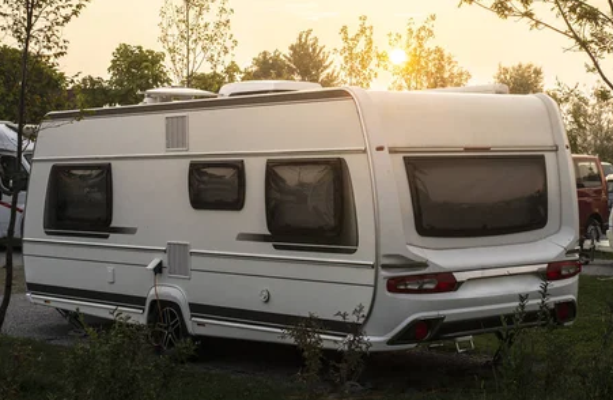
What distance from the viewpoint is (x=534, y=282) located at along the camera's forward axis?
9.48 meters

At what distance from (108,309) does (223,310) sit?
1.75 metres

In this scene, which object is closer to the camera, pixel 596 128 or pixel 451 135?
pixel 451 135

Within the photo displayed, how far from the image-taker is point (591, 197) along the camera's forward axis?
25.0 metres

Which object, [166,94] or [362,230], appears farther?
[166,94]

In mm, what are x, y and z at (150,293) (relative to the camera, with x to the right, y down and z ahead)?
(-1508, 898, 10911)

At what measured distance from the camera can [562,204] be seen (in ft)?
32.8

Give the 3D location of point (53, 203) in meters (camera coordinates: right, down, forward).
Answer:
(-2.70, 0.04, 12.09)

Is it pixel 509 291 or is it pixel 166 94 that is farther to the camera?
pixel 166 94

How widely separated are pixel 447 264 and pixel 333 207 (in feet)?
3.36

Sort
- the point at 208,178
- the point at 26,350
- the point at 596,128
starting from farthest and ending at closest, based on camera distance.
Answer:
the point at 596,128
the point at 208,178
the point at 26,350

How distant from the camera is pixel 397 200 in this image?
876cm

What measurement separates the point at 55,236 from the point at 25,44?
2779 millimetres

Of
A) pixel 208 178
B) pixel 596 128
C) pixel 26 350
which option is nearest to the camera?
pixel 26 350

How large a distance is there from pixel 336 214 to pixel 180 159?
219 centimetres

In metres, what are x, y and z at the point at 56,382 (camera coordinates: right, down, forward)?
(-2.01, 1.47, 9.11)

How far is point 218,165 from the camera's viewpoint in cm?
1022

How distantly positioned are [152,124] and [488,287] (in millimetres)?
3769

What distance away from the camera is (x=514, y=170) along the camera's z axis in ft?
32.0

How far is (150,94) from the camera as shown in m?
11.8

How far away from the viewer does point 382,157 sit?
8.81m

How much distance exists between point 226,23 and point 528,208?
1879 cm

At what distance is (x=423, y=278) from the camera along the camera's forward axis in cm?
875
